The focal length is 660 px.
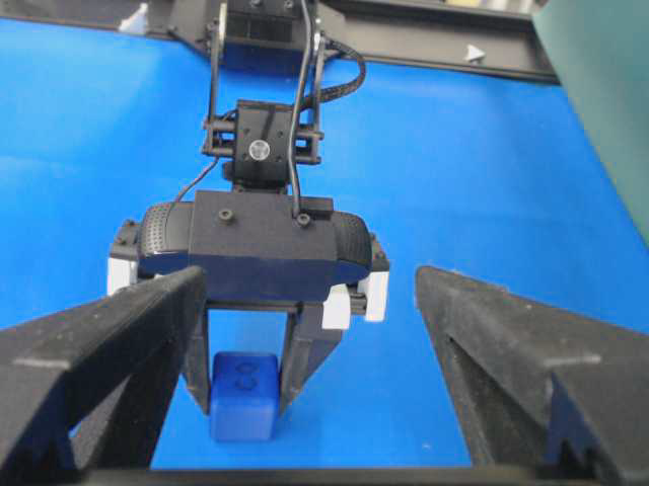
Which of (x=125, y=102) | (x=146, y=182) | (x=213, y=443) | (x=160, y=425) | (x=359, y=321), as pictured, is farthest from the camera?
(x=125, y=102)

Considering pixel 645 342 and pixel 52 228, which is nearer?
pixel 645 342

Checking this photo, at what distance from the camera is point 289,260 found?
0.862 ft

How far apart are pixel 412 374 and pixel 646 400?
38.1 centimetres

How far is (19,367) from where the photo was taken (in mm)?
88

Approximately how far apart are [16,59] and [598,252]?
58.3 centimetres

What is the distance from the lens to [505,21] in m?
0.861

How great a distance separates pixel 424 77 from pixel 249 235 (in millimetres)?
532

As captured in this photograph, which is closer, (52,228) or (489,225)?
(52,228)

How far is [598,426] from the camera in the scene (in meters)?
0.078

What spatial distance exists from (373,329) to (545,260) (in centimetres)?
18.0

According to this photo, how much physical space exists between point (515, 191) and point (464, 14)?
13.35 inches

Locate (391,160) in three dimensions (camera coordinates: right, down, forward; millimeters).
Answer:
(68, -87, 626)

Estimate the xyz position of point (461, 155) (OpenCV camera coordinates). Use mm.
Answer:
(139, -95, 650)

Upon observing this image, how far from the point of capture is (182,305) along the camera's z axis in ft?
0.458

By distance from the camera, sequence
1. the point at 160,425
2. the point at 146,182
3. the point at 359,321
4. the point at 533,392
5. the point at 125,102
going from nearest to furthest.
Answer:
1. the point at 533,392
2. the point at 160,425
3. the point at 359,321
4. the point at 146,182
5. the point at 125,102

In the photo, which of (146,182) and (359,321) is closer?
(359,321)

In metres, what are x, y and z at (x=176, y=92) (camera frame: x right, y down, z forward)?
(-0.142, -0.158, 0.653)

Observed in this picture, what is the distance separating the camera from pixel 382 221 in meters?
0.564

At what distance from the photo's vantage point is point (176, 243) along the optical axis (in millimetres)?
269

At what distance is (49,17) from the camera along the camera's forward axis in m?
0.725

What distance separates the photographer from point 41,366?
3.48 inches

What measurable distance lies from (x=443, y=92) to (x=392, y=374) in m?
0.388
